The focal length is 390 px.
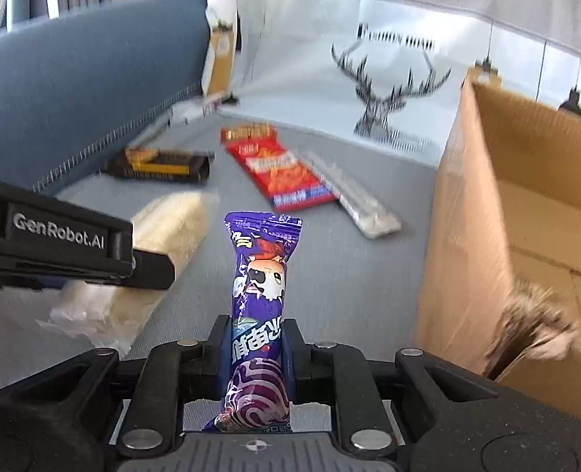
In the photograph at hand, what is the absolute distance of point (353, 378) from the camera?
0.08m

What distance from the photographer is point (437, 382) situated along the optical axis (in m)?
0.08

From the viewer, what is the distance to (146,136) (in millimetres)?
442

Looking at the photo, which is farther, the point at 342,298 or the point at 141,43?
the point at 141,43

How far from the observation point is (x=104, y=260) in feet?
0.39

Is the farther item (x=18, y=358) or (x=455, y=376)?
(x=18, y=358)

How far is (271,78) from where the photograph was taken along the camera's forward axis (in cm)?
59.6

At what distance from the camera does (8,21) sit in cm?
57.2

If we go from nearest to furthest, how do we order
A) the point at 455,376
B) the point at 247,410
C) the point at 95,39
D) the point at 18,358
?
the point at 455,376 < the point at 247,410 < the point at 18,358 < the point at 95,39

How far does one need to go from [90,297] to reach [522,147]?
0.44m

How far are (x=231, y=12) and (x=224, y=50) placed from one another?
0.07m

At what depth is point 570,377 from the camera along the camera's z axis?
106 millimetres

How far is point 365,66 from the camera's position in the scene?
551 mm

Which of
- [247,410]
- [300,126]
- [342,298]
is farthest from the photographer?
[300,126]

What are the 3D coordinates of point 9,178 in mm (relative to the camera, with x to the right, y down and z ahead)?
(-234, -49, 261)

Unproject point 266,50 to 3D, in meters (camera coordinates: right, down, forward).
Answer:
(-0.035, -0.310, 0.597)

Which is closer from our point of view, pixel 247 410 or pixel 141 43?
pixel 247 410

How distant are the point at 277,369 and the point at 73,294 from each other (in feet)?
0.40

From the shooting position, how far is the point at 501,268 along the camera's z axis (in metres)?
0.13

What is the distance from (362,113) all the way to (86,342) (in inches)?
19.43

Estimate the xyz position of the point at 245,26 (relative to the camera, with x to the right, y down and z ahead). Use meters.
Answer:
(-0.071, -0.358, 0.590)

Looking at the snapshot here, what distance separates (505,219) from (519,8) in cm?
39.8

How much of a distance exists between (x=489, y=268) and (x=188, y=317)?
7.65 inches
